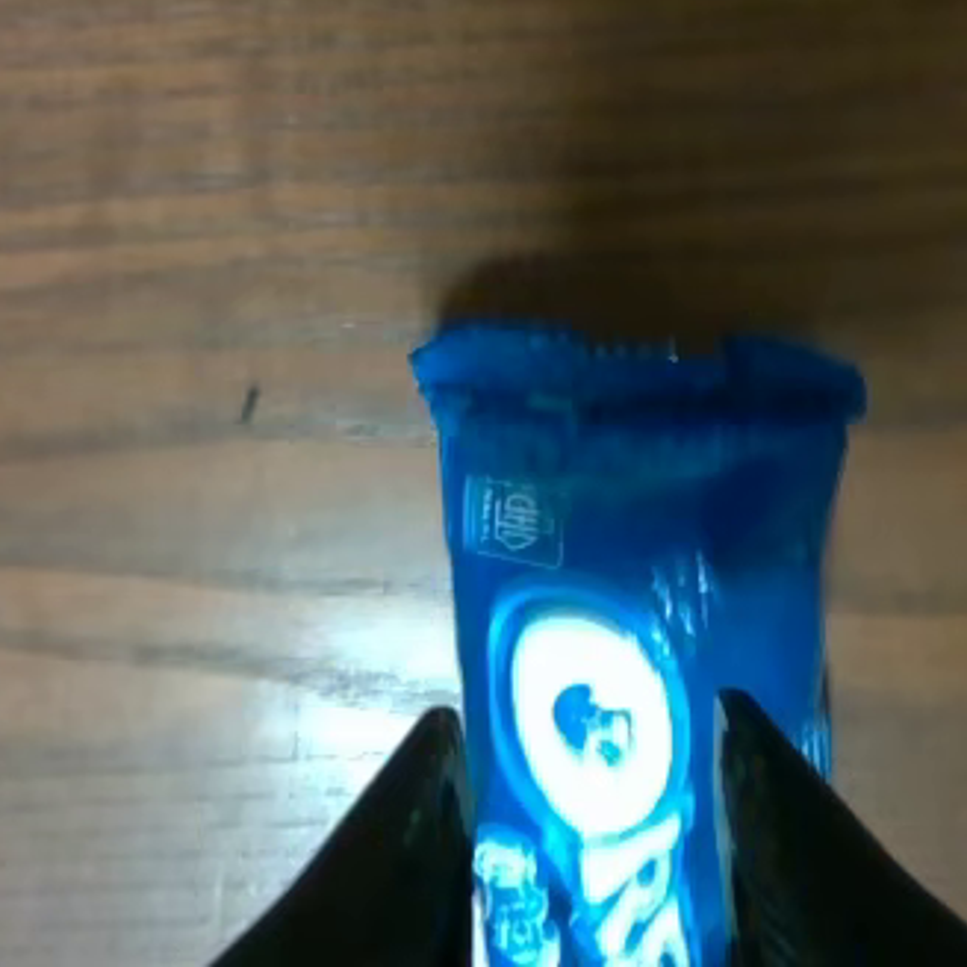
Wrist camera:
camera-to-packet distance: 11.5 cm.
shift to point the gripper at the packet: 0.9 cm to the right / 2.0 cm up.
